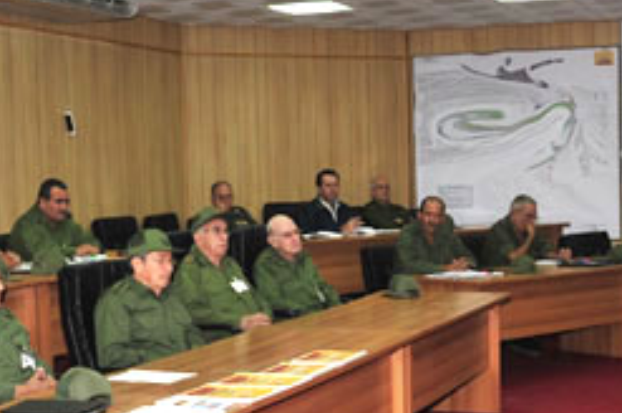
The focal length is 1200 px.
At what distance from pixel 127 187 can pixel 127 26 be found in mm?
1597

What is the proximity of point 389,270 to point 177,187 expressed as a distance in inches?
208

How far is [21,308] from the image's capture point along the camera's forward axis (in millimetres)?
7319

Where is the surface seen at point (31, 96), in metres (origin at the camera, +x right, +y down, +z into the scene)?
(-2.47, -0.96, 10.90)

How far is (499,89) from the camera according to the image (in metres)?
13.8

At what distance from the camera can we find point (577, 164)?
13464 millimetres

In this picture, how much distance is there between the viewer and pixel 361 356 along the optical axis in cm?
476

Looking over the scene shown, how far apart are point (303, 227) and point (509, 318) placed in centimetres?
419

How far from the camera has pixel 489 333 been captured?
7087 mm

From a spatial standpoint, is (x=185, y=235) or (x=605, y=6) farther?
(x=605, y=6)

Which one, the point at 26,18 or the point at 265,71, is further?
the point at 265,71

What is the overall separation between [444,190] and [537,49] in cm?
191

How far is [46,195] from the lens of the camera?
8.93 meters

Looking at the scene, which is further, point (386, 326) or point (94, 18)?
point (94, 18)

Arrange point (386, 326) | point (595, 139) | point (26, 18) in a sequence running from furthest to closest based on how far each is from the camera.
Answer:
point (595, 139)
point (26, 18)
point (386, 326)

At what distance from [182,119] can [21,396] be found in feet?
30.3

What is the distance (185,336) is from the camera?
5527 millimetres

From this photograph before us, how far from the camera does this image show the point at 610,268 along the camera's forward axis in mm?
8893

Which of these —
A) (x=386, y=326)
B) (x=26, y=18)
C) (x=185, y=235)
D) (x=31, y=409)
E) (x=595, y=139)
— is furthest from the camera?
(x=595, y=139)

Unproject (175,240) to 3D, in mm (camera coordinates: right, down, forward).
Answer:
(-1000, 255, 8944)

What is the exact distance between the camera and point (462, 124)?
549 inches

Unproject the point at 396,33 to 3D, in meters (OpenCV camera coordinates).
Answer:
(0.99, -1.98, 14.03)

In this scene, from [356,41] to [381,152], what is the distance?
130cm
